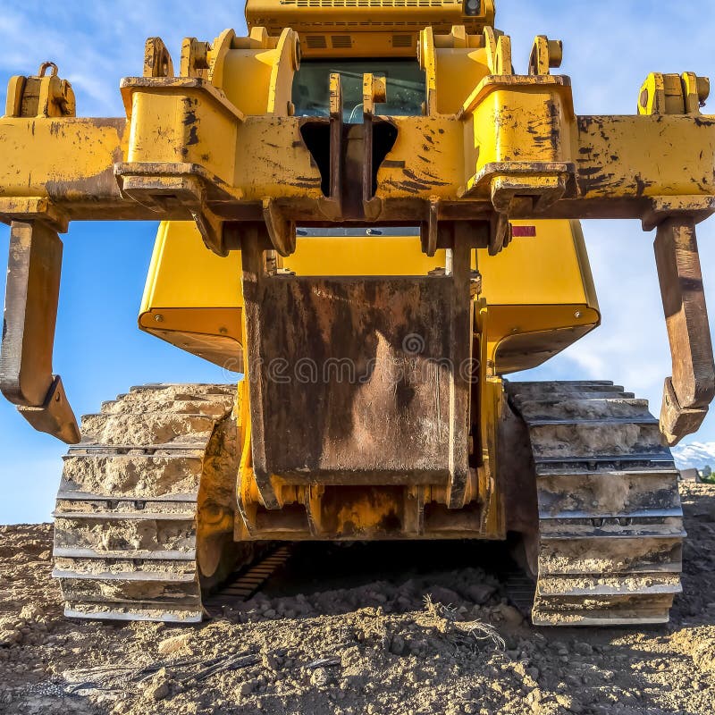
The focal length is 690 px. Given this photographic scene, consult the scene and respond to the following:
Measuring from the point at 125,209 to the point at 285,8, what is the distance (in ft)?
8.07

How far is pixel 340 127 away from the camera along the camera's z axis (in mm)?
2119

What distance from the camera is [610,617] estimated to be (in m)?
3.05

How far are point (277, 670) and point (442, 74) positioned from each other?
2.27m

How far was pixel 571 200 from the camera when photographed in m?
2.23

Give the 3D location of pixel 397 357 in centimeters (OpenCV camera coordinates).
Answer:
(15, 0, 255)

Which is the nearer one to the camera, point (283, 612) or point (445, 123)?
point (445, 123)

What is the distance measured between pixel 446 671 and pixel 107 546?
1.54 m

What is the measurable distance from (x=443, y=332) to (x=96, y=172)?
128 cm

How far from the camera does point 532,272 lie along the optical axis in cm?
326

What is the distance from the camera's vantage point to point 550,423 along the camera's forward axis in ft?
10.3

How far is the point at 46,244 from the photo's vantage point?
2.33 metres

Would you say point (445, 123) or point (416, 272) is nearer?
point (445, 123)

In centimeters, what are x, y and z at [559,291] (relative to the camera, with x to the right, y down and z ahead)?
(94, -30, 321)

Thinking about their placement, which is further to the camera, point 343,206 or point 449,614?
point 449,614

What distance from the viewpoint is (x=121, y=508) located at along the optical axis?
3062 mm

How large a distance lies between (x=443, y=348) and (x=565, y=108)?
0.89m

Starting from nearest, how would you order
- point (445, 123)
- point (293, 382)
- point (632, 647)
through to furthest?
point (445, 123) < point (293, 382) < point (632, 647)

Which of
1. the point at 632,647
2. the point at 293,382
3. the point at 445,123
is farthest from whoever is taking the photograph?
the point at 632,647

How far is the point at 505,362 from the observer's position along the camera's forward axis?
4.35 metres

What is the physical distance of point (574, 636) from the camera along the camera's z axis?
10.2 ft

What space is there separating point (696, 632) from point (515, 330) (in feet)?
5.22

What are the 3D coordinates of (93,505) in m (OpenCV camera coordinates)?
(-1.18, 0.66, 3.09)
